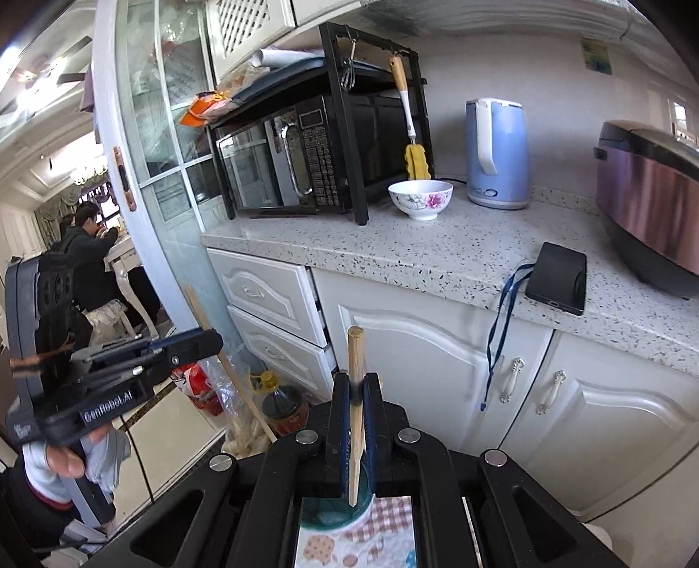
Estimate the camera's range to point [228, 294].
roughly 85.4 cm

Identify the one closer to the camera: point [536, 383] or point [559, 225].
point [536, 383]

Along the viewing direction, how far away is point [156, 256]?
roughly 69.5 cm

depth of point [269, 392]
roughly 78.9 cm

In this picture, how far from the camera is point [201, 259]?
roughly 84.8 cm

